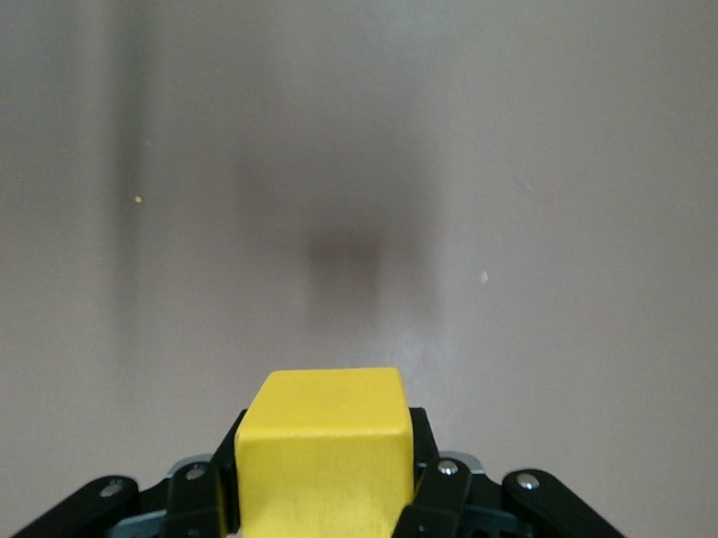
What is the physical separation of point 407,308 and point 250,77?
21.2 centimetres

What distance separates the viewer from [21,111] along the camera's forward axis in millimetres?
335

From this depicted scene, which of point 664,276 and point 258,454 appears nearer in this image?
point 258,454

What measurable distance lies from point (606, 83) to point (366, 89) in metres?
0.178

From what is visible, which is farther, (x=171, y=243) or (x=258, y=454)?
(x=171, y=243)

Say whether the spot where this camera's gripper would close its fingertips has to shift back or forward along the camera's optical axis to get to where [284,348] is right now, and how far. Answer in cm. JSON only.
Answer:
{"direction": "forward", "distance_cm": 16.6}

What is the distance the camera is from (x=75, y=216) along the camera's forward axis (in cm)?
33.4

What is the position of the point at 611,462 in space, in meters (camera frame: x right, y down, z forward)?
(0.187, 0.143, 0.321)

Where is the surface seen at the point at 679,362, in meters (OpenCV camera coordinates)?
(0.235, 0.068, 0.318)

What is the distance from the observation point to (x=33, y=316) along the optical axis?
0.336 metres

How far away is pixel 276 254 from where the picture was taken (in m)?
0.329

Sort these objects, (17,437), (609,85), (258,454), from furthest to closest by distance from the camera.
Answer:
(17,437), (609,85), (258,454)

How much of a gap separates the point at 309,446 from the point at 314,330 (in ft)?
0.694

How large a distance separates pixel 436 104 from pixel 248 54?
14.8 cm

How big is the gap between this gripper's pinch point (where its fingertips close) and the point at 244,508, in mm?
51

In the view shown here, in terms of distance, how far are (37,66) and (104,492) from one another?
1.204ft

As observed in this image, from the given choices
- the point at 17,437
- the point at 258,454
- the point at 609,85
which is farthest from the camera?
the point at 17,437

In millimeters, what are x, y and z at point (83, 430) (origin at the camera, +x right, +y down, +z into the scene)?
(-218, 125, 336)

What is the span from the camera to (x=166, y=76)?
331mm

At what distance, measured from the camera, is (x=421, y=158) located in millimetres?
324

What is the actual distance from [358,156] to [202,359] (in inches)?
7.68

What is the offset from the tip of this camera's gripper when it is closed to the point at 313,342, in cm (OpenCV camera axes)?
(-2.6, -0.5, 16.5)

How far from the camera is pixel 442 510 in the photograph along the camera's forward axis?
0.092m

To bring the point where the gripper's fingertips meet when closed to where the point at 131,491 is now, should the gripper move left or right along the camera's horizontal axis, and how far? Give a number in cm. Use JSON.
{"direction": "left", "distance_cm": 4.6}

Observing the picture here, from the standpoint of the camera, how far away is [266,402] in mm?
138

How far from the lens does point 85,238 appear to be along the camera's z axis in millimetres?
334

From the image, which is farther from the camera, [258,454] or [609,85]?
[609,85]
